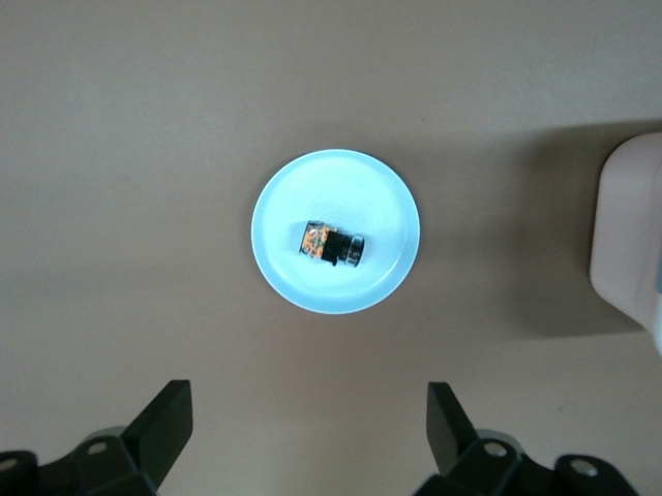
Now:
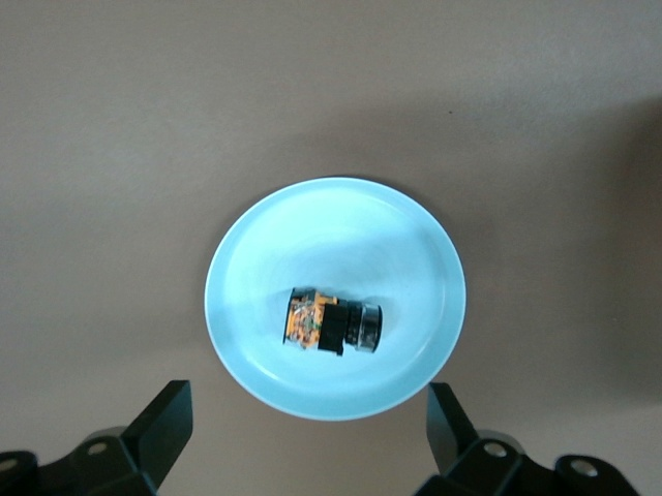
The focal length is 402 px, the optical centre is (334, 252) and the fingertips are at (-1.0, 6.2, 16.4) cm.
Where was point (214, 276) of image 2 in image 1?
[259, 208]
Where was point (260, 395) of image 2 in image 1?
[280, 291]
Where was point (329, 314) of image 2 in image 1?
[331, 237]
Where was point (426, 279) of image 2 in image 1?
[396, 225]
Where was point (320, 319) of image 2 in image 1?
[324, 239]
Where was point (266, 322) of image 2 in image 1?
[288, 242]
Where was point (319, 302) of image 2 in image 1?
[325, 229]
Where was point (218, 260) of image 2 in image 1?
[263, 198]
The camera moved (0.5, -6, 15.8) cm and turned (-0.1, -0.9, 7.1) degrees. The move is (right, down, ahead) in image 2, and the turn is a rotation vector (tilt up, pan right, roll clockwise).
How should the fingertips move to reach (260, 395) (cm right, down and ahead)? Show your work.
Match in image 1: (280, 291)
Lens distortion: small
With the camera's turn undone = (280, 291) rotated by (0.1, 0.9, -7.1) degrees = (292, 296)
Disparity in y = 296 - 395 = -99 px
Pixels from centre = 296 - 252 = 44 px
Depth = (focal length × move down - pixels from centre × move ahead) / disparity = (402 × (-6) - 44 × 15.8) / (-99) = (-2412 - 695.2) / (-99) = -3107.2 / (-99) = 31.4 cm
Right of the camera = (x - centre x) × depth / focal length = (260 - 334) × 31.4 / 402 = -5.8 cm
Down from the camera = (y - centre y) × depth / focal length = (395 - 252) × 31.4 / 402 = 11.2 cm
From the fingertips = (right, down, depth) - fingertips = (-5.8, 11.2, 31.4) - (-1.0, 6.2, 16.4) = (-4.8, 5.0, 15.0) cm
If I closed now, would that point be between the fingertips? no
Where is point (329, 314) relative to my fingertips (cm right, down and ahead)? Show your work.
Match in image 1: (331, 237)
Lens distortion: small
With the camera's turn undone = (331, 237) rotated by (0.1, 0.9, -7.1) degrees = (335, 236)
Disparity in y = 236 - 314 = -78 px
Pixels from centre = 236 - 252 = -16 px
Depth = (focal length × move down - pixels from centre × move ahead) / disparity = (402 × (-6) - (-16) × 15.8) / (-78) = (-2412 - (-252.8)) / (-78) = -2159.2 / (-78) = 27.7 cm
Right of the camera = (x - centre x) × depth / focal length = (329 - 334) × 27.7 / 402 = -0.3 cm
Down from the camera = (y - centre y) × depth / focal length = (314 - 252) × 27.7 / 402 = 4.3 cm
From the fingertips = (right, down, depth) - fingertips = (-0.3, 4.3, 27.7) - (-1.0, 6.2, 16.4) = (0.7, -1.9, 11.3) cm
If I closed now, would that point be between the fingertips? no
